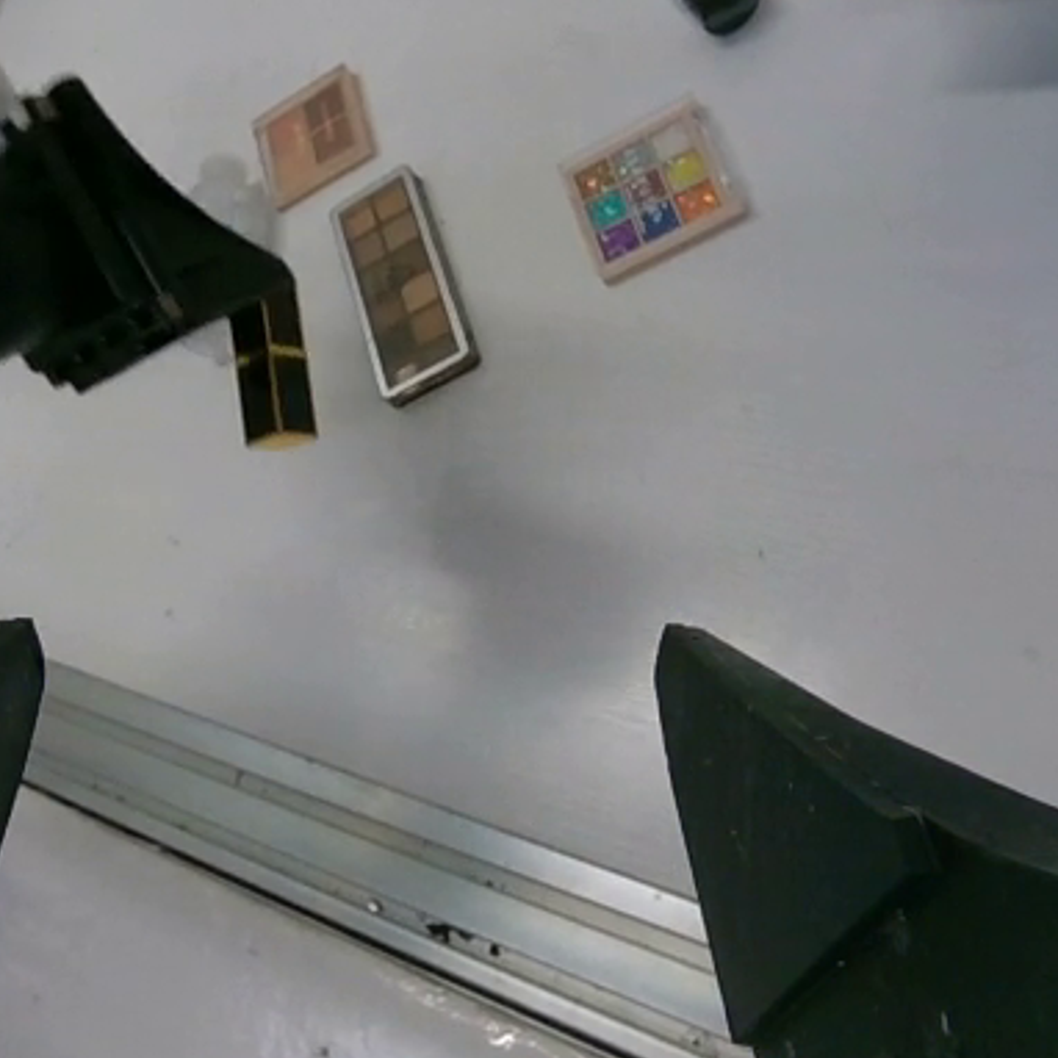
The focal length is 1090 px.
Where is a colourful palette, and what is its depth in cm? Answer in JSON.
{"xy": [652, 192], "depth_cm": 50.5}
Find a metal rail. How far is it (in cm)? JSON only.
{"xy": [555, 934], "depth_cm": 43.3}
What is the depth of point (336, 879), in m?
0.491
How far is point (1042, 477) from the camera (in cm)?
39.1
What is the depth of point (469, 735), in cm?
47.7
